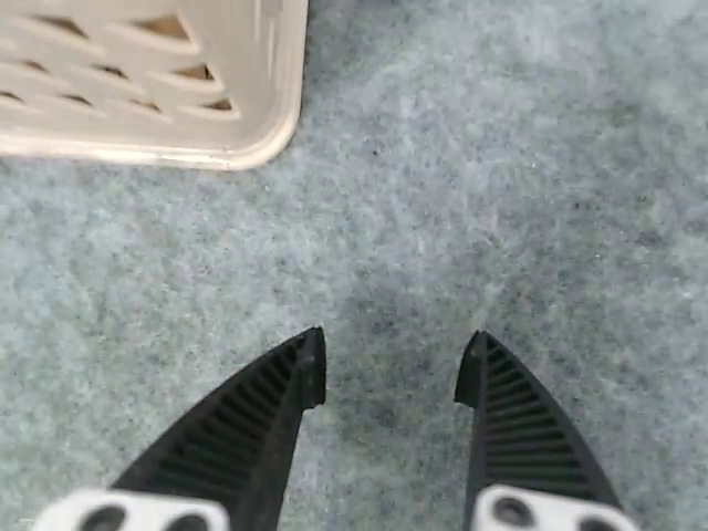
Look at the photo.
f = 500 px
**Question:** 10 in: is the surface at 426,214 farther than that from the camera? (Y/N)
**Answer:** N

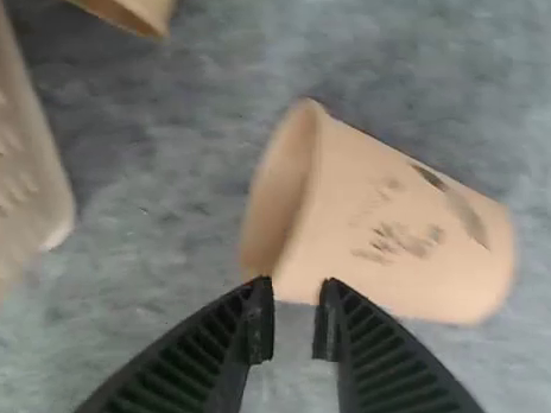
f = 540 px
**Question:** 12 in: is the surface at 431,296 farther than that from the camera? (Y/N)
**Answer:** N

